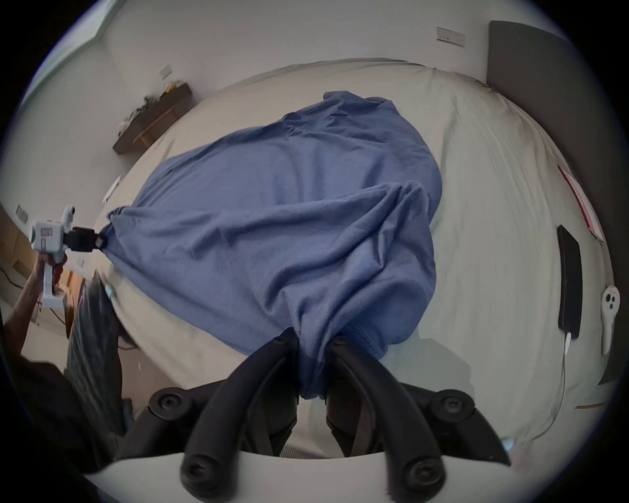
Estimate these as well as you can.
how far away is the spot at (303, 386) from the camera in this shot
8.5 cm.
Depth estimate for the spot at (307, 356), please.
8.7 cm.
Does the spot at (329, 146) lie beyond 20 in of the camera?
No.
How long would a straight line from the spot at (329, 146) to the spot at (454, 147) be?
19.9 cm.
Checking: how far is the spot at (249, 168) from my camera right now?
24.3 cm.
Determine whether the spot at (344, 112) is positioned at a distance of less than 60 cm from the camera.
Yes.
